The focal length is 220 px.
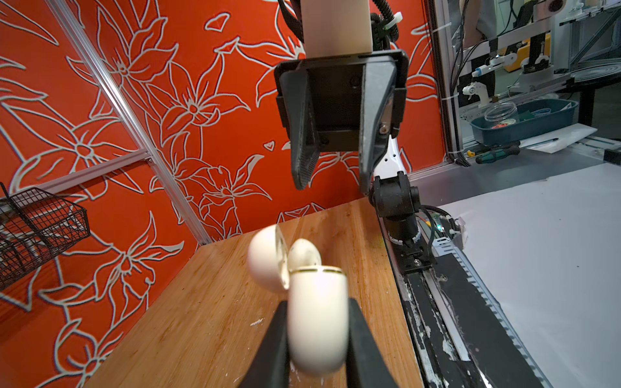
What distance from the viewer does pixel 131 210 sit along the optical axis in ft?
2.335

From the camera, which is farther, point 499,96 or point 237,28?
point 499,96

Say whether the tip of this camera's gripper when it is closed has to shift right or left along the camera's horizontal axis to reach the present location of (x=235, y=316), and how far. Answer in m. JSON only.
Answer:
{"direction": "left", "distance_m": 0.180}

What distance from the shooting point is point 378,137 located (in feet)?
0.543

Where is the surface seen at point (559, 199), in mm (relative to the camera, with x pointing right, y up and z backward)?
(493, -24, -438)

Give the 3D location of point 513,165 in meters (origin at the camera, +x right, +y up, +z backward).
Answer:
(0.534, 0.054, -0.587)

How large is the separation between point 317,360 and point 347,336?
1.1cm

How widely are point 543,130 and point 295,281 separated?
916 mm

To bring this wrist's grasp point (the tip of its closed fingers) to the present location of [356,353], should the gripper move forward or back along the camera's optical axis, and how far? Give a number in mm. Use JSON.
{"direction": "back", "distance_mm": 26}

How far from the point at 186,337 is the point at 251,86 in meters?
0.668

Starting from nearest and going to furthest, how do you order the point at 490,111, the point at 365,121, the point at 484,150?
1. the point at 365,121
2. the point at 484,150
3. the point at 490,111

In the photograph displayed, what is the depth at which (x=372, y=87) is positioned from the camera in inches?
5.31

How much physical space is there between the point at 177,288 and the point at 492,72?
1.581 meters

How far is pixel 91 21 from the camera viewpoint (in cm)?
67.4

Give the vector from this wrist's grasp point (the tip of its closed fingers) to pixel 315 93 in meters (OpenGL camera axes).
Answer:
(0.001, 0.116, -0.070)

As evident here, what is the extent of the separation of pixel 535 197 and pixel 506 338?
12.93 inches

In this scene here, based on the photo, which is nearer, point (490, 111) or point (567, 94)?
point (490, 111)

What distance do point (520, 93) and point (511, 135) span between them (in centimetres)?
51.3

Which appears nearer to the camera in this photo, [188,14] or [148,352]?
[148,352]

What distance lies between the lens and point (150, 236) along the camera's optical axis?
0.748 metres

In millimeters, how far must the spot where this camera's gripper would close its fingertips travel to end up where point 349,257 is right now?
444

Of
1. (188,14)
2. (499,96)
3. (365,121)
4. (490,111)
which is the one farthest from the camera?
(499,96)

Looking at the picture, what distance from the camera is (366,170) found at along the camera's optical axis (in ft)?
0.379

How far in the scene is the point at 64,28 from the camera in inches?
25.81

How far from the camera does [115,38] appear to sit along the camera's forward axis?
27.03 inches

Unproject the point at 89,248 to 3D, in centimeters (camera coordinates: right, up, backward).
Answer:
(-61.2, -15.7, -58.7)

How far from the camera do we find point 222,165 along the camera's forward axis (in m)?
0.827
